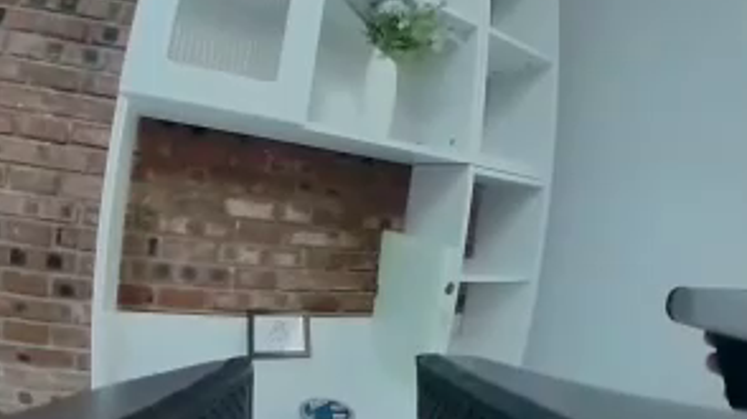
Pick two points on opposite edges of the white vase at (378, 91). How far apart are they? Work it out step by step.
True span ≈ 18.1 cm
Endpoints: (375, 138), (382, 54)
Span in the image = √((382 − 375)² + (138 − 54)²) = 84 px
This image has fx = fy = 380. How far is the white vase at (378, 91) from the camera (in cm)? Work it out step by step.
Distance from the camera = focal length × true span ÷ span in the image = 380 × 18.1 ÷ 84 = 81.9 cm
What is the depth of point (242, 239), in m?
0.927
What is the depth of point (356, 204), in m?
1.060
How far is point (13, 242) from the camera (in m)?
0.705
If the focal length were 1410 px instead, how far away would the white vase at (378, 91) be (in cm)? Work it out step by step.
Distance from the camera = focal length × true span ÷ span in the image = 1410 × 18.1 ÷ 84 = 303.8 cm
